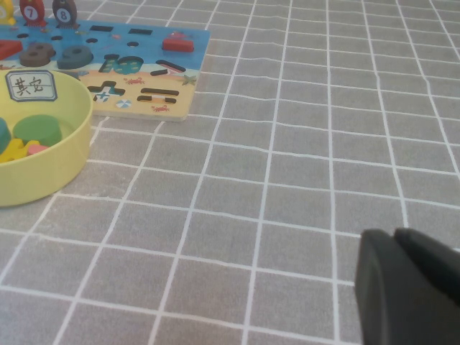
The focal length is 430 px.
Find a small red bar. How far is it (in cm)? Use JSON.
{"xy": [175, 44], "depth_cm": 46.4}
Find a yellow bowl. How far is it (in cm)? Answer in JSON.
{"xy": [34, 176], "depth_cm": 27.9}
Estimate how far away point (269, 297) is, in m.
0.248
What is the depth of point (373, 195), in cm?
31.2
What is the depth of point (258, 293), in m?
0.250
